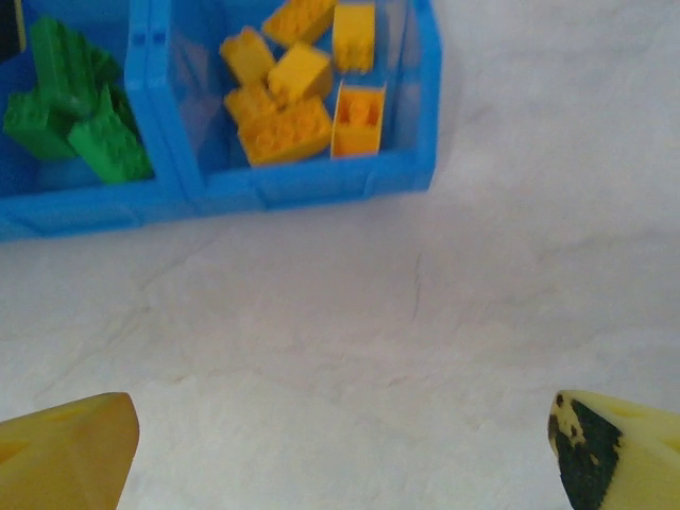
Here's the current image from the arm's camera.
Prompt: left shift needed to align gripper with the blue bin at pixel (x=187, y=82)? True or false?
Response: true

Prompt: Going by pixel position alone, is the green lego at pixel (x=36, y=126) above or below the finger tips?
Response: above

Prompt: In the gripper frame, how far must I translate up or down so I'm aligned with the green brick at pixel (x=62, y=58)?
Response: up by 6.9 centimetres

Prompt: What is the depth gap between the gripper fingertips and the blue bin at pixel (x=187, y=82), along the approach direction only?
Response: 19.2 centimetres

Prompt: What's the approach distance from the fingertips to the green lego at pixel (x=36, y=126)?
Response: 23.2 centimetres

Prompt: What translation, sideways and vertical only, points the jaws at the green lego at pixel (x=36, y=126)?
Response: left by 21.2 centimetres and up by 2.6 centimetres

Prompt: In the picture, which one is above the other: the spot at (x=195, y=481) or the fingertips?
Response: the fingertips

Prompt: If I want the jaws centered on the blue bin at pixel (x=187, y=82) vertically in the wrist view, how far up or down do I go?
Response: up by 5.7 centimetres

